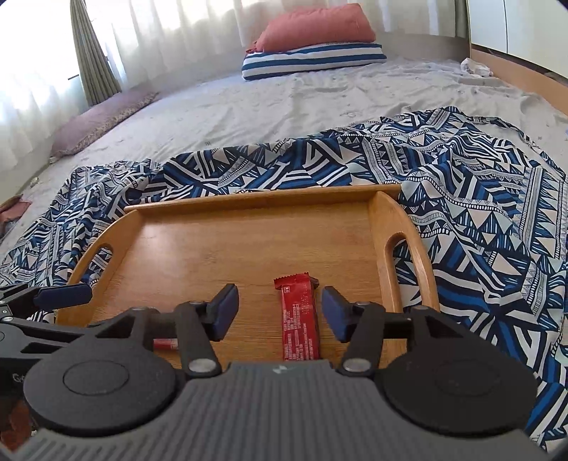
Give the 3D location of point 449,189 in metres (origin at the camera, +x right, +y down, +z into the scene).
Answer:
(0.211, -0.046, 0.280)

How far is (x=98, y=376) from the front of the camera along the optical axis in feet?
0.142

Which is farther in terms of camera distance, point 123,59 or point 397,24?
point 123,59

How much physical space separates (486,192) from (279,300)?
0.911ft

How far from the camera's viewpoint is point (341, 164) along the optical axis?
0.375m

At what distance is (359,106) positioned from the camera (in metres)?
0.551

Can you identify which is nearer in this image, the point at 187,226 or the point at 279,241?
the point at 279,241

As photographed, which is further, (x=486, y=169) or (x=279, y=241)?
(x=486, y=169)

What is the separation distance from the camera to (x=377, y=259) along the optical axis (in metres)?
0.229

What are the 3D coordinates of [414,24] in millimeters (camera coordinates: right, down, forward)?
(752, -1130, 1015)

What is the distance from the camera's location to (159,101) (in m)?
1.242

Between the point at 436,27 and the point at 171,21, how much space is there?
1.541 metres

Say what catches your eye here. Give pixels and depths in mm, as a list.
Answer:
- long red bar (299,316): 186 mm

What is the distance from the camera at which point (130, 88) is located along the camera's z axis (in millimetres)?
1388

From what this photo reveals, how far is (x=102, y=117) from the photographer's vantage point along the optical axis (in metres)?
1.094

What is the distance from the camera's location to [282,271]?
24.0 centimetres

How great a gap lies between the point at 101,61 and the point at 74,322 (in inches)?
68.55

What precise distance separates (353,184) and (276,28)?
106.4 centimetres
